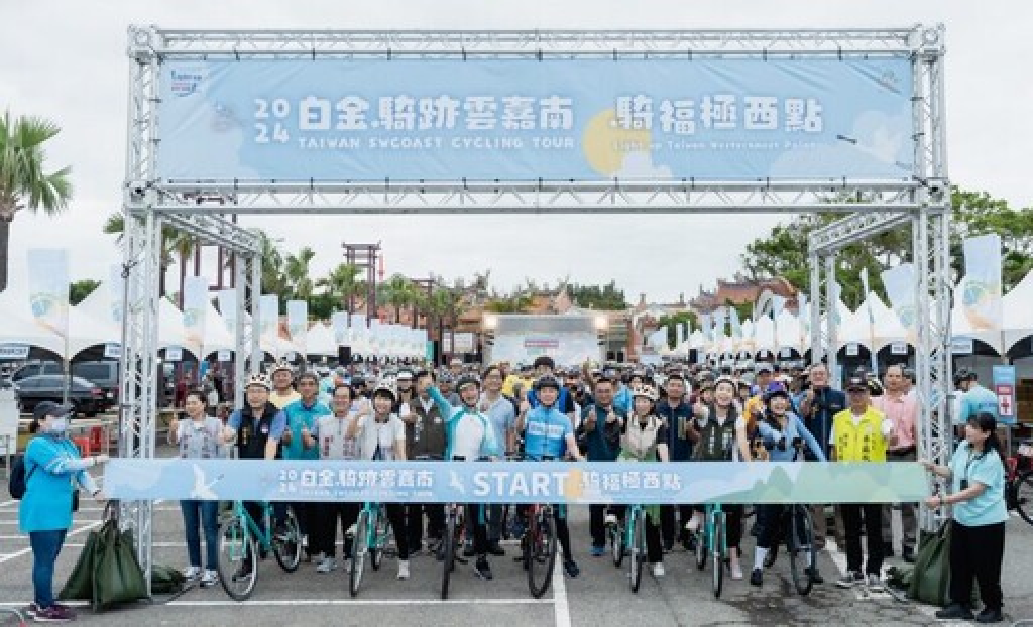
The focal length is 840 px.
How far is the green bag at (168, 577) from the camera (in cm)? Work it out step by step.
Edge pixels: (151, 579), (186, 579)
Actual span ~ 31.3 cm
Span in pixels = 186 - 151 = 35 px
Depth = focal length * actual span / span in pixels = 840 * 31.3 / 35 = 751.2 cm
